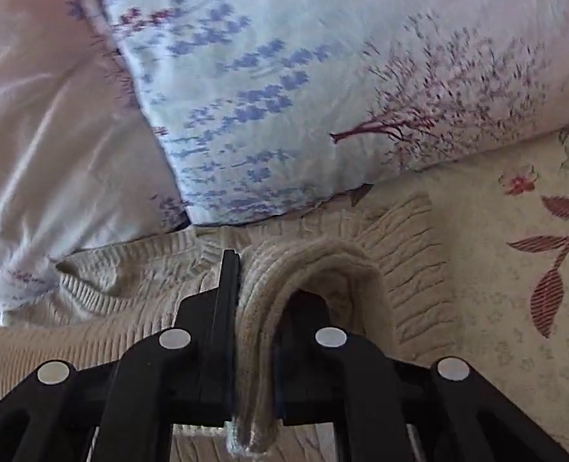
Q1. I want to know how far the surface at <313, 98> is from the camera. In centimetres, please. Round it. Digits only.
A1. 22

Q2. Depth comparison between the surface at <88, 391> and the surface at <283, 221>: which is farther?
A2. surface at <283, 221>

Q3. Is it the case that the surface at <28, 15> is closer to the camera than the surface at <239, 326>? Write 1 for yes and 0 for no.
A3. 0

Q4. dist the surface at <88, 391> to the surface at <28, 15>? In centimetres, please. Round it. Digits only.
A4. 30

Q5. What depth would a depth sensor at the camera report for the surface at <41, 36>? In centimetres, please. Round it. Digits only.
A5. 24

Q6. Estimate the distance between the camera and the surface at <161, 66>. In centimetres, please. Round it. Digits only.
A6. 24

